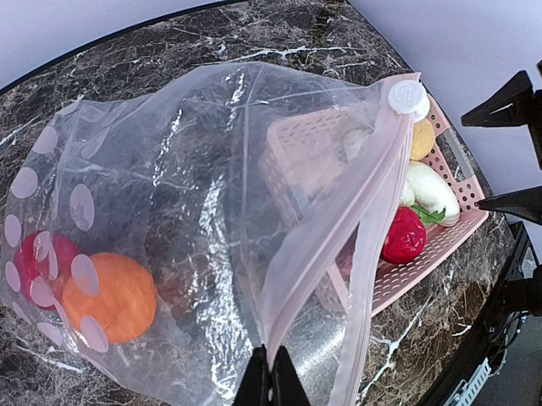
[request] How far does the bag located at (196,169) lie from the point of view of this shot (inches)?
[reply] It's 13 in away.
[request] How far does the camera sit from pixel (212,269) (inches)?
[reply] Pixel (212,269) sits about 12 in away.
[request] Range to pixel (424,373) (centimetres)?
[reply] Somewhere near 33 cm.
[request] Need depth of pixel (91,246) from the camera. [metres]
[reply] I'd estimate 0.26 m.
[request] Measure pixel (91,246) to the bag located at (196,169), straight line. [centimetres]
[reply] That's roughly 14 cm.
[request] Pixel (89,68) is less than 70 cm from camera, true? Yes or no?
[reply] Yes.
